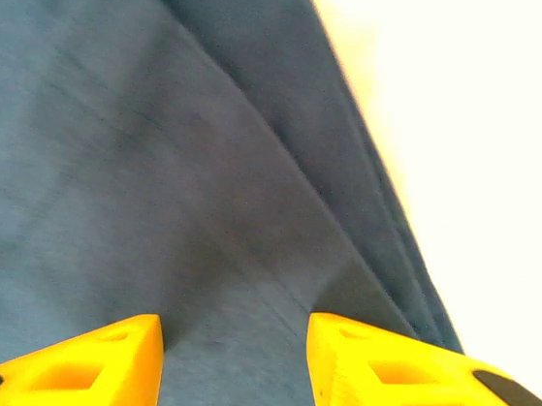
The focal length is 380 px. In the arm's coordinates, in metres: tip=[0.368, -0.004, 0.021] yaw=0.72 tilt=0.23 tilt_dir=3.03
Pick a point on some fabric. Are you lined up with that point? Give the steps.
Fabric: pixel (146, 142)
Where the gripper would land: (236, 319)
Error right in the image ≈ -0.020 m
Error up in the image ≈ 0.045 m
Image right, in the arm's axes = (cos(yaw), sin(yaw)) = (cos(0.72), sin(0.72)) = (0.752, 0.659)
Image up, in the arm's axes = (-sin(yaw), cos(yaw)) = (-0.659, 0.752)
Move = error right × image right + error up × image up = -0.020 × (0.752, 0.659) + 0.045 × (-0.659, 0.752) = (-0.045, 0.021) m
New position = tip + move = (0.368, -0.004) + (-0.045, 0.021) = (0.323, 0.017) m
Distance to move = √((-0.045)² + 0.021²) = 0.050 m
Lined up (within 0.02 m)? 0.050 ≥ 0.02, so no
